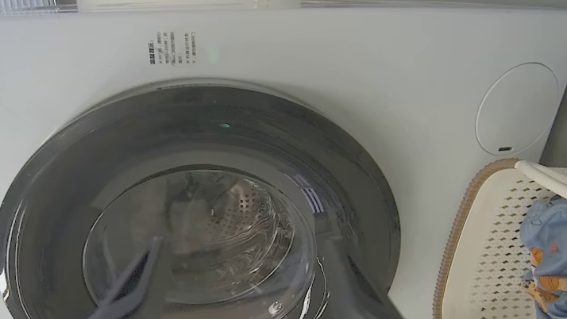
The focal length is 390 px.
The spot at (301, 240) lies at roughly 47 cm from the camera.
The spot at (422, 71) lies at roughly 41 cm from the camera.
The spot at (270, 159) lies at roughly 37 cm from the camera.
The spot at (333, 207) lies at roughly 41 cm from the camera.
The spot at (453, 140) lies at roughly 45 cm from the camera.
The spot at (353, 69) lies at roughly 39 cm from the camera.
